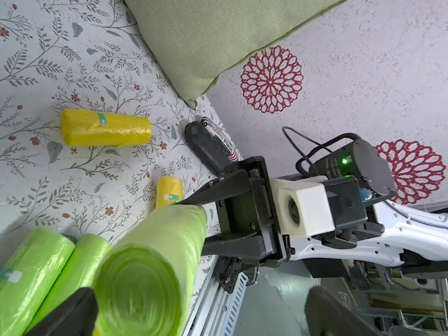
[request] To group a napkin with the yellow roll at <90, 128>, which side of the photo, right or left, should it be placed on?
[A] right
[B] left
[reply] B
[request] Annotating this image, I draw a line starting at the gripper and ending at the yellow roll at <90, 128>. Does it head right or left?
[A] right
[B] left
[reply] B
[request] If this photo were printed as a transparency, would the light green roll at <76, 277> appear on the left or right when viewed face-up?
[A] right
[B] left
[reply] B
